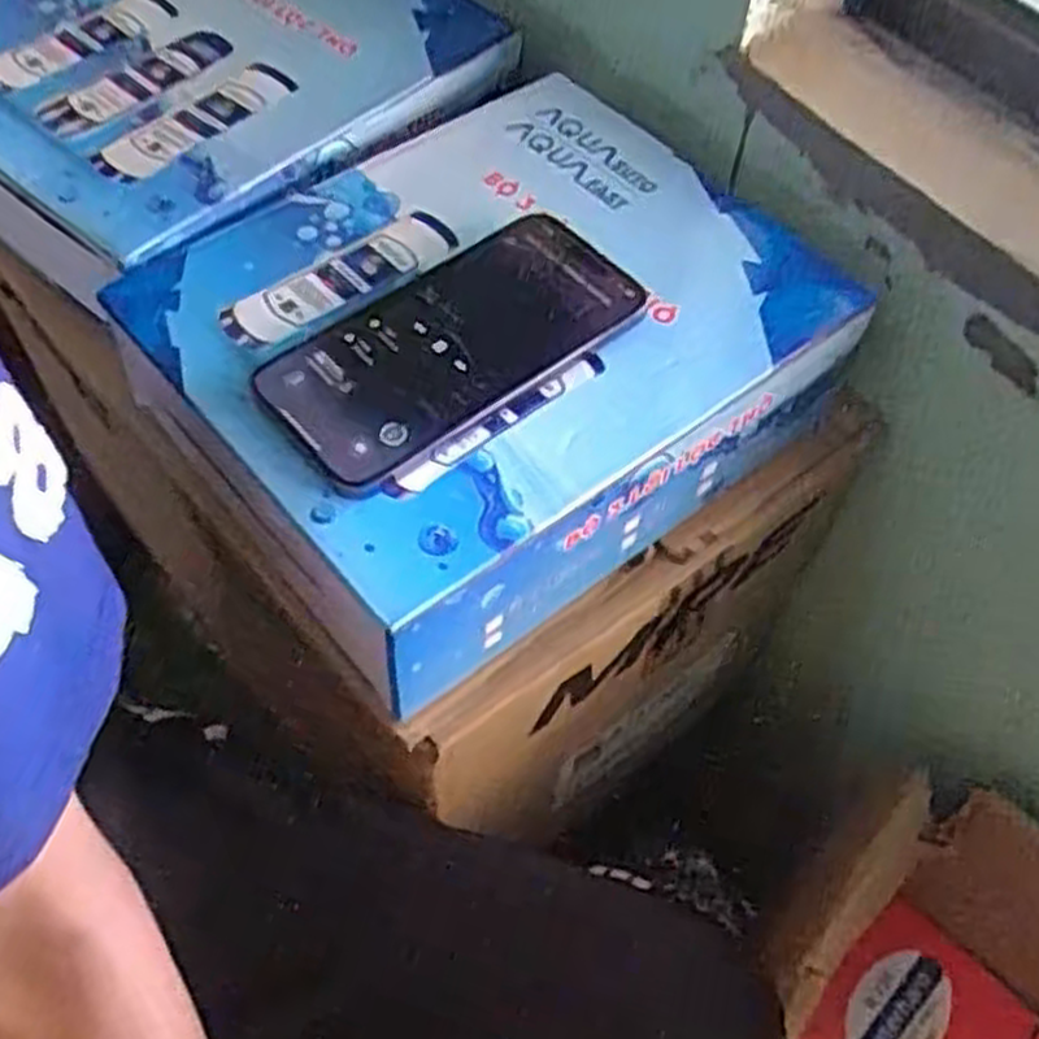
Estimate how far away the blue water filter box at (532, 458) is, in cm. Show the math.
Endpoints: (342, 648), (847, 273)
Real size ~ 29.1 cm
Size in the image = sqrt((847 - 342)**2 + (648 - 273)**2) = 629 px
Focal length ~ 1030 px
Depth = focal length * real size / size in the image = 1030 * 29.1 / 629 = 47.7 cm
